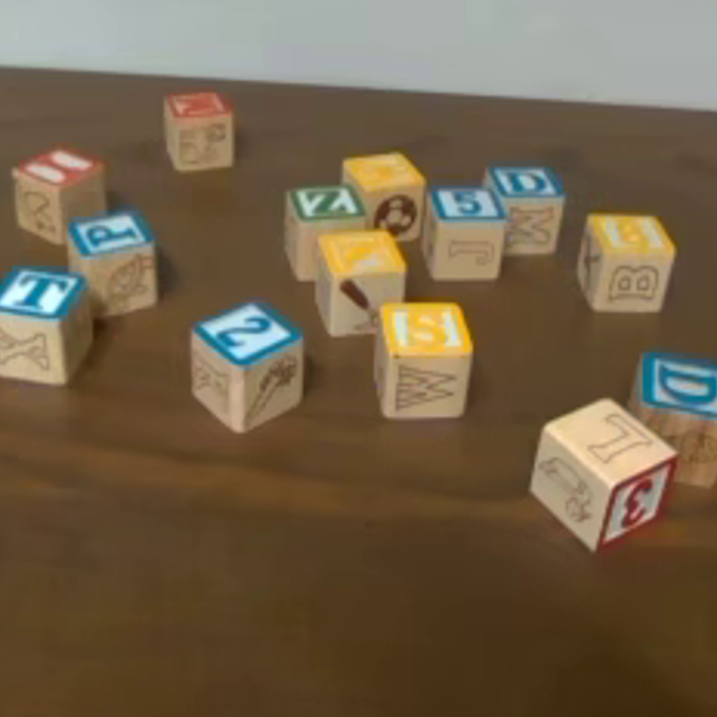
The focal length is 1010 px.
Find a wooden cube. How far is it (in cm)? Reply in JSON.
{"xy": [607, 465], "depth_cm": 30.3}
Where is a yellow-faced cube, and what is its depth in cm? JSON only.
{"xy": [628, 242], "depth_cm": 40.8}
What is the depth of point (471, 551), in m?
0.311
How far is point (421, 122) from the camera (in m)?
0.579
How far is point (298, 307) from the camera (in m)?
0.416
